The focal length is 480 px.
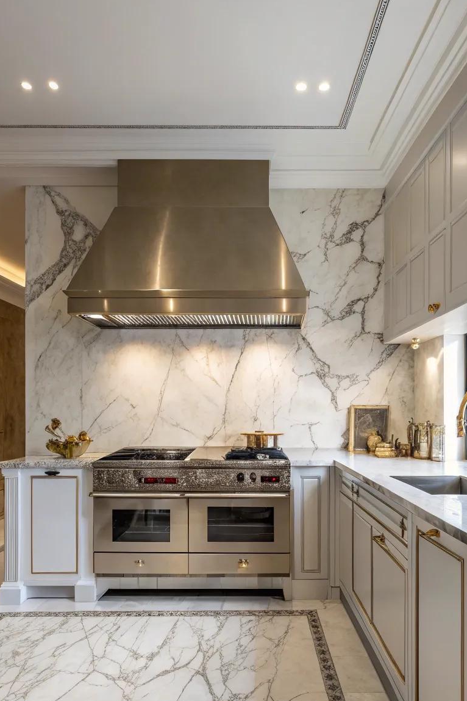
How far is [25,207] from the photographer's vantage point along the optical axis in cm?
365

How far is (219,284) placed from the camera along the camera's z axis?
294cm

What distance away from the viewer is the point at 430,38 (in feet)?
7.36

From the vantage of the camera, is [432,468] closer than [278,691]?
No

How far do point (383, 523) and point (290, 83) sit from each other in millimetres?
2256

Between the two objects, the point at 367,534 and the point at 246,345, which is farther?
the point at 246,345

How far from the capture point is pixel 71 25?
233 cm

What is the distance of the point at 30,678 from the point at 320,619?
1482 millimetres

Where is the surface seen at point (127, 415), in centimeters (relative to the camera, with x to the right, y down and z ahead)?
(-75, 47, 344)

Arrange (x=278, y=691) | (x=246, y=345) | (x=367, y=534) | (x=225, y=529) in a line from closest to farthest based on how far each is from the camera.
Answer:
(x=278, y=691) < (x=367, y=534) < (x=225, y=529) < (x=246, y=345)

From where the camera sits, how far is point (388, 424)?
337 centimetres

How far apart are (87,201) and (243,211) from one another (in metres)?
1.17

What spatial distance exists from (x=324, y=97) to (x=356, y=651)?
9.50 feet

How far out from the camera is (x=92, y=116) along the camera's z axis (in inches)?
118

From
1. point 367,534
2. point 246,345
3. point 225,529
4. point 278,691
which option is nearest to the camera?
point 278,691

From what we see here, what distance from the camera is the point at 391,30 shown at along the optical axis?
2.28 m

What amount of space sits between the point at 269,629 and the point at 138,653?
69 cm

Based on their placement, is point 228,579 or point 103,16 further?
point 228,579

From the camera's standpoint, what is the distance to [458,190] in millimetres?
2149

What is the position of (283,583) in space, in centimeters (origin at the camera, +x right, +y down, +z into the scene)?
(31, 144, 285)

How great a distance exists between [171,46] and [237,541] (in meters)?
2.64

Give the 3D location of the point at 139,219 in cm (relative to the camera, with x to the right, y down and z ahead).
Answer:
(-59, -81, 315)

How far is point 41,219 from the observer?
3.57 metres
